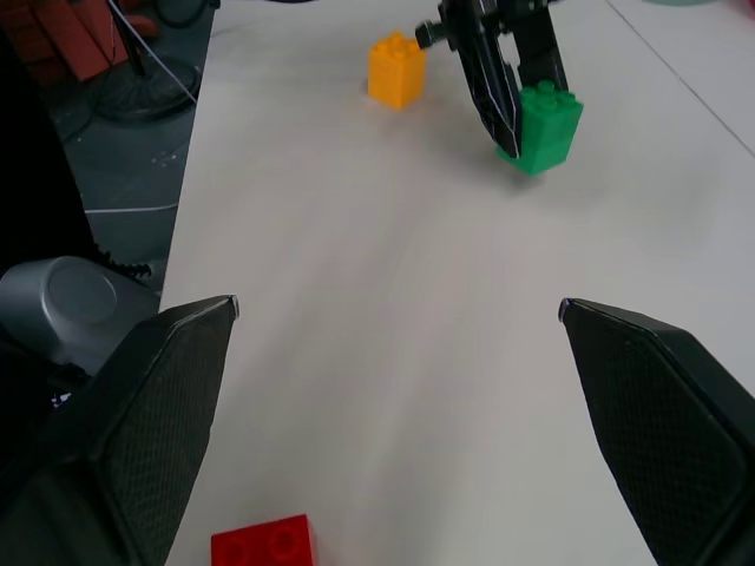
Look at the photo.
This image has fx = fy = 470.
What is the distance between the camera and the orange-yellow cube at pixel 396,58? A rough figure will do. 34 cm
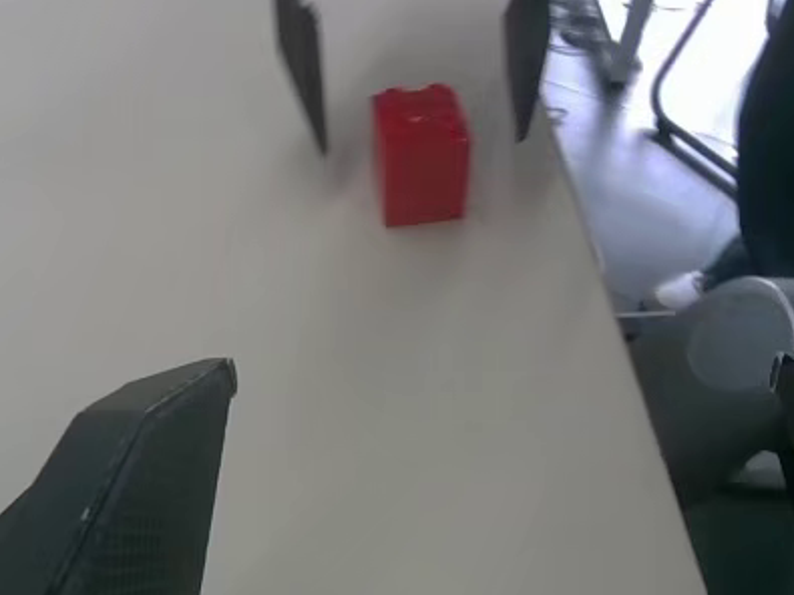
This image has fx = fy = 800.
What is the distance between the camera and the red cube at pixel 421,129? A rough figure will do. 28 cm
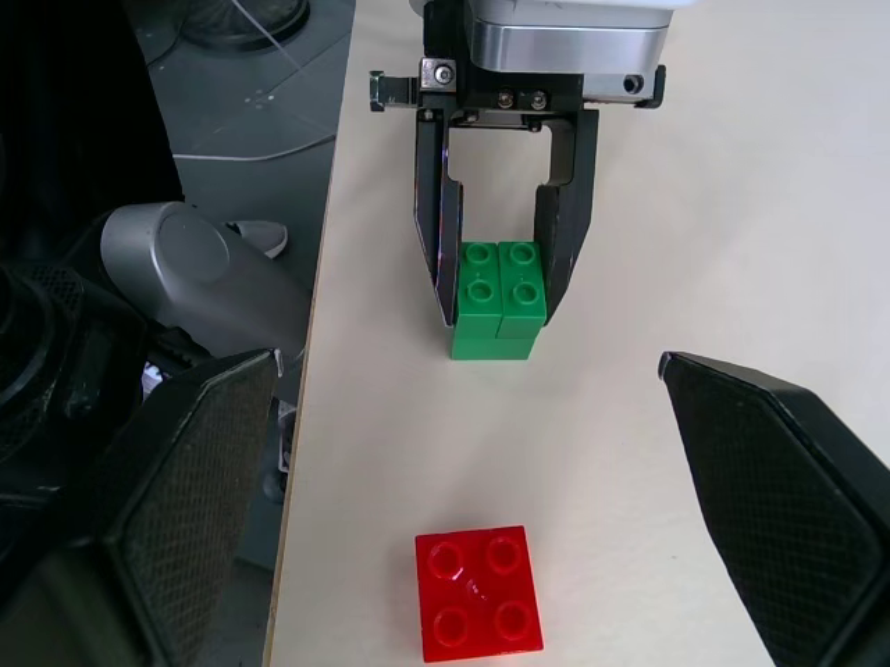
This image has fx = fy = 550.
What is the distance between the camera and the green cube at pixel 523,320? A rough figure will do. 20 cm
